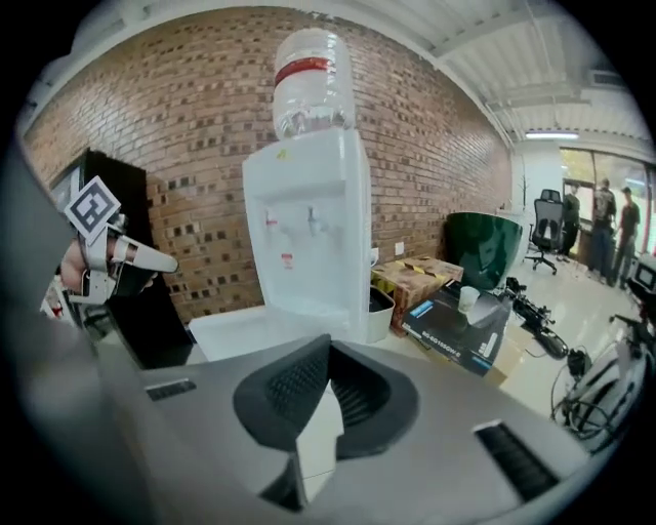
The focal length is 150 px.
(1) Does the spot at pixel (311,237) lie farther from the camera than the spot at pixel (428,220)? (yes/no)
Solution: No
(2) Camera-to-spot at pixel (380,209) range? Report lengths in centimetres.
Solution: 96.8
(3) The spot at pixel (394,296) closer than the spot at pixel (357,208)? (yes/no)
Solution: No
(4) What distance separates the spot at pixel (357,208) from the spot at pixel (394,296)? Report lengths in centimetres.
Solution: 63.0
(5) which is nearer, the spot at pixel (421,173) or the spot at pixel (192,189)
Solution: spot at pixel (192,189)
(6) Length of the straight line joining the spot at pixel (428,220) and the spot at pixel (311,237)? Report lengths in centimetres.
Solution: 125.7
